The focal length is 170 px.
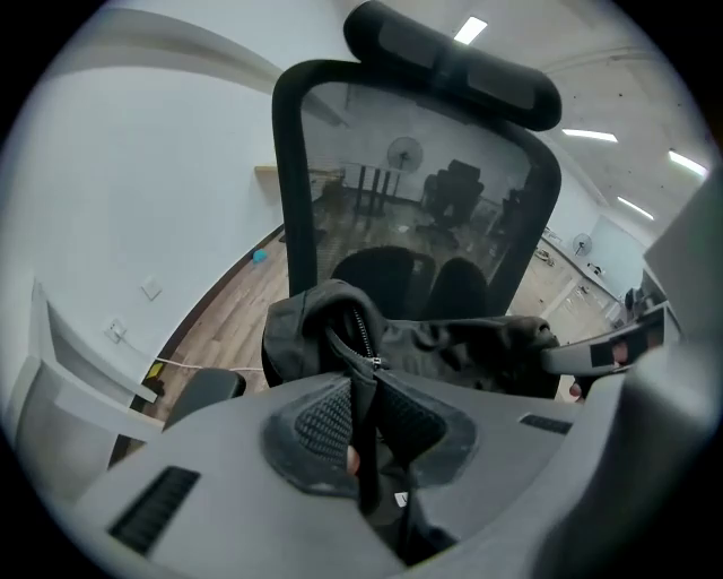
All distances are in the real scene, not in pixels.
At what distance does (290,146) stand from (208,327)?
3.473 feet

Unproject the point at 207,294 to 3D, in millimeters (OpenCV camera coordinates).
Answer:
(-964, 43, 858)

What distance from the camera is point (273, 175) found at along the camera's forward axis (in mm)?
1263

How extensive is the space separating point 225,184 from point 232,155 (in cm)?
19.7

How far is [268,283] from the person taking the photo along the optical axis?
3.638 feet

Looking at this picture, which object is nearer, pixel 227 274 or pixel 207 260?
pixel 207 260

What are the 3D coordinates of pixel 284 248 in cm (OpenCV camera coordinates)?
(-69.8, -36.1, 145.6)

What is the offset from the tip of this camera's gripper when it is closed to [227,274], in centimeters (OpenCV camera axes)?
(-94.3, -14.9, 91.0)

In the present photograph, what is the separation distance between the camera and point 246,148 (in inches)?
33.20

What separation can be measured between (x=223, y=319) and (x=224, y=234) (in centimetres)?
55.5

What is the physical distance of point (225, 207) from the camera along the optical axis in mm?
868

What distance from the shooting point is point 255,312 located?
91.3cm

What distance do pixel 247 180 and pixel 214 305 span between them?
0.905 meters

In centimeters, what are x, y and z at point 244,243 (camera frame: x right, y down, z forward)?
(-90.5, -34.4, 115.8)

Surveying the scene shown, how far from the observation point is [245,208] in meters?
1.060

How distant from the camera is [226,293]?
963 millimetres

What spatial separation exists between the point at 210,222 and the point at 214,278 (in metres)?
0.363

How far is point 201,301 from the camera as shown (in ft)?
2.678

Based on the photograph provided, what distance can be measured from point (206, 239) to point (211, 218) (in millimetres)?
127

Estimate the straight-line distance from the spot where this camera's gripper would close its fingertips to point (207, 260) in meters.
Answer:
1.213

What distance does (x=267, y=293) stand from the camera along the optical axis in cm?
104.1
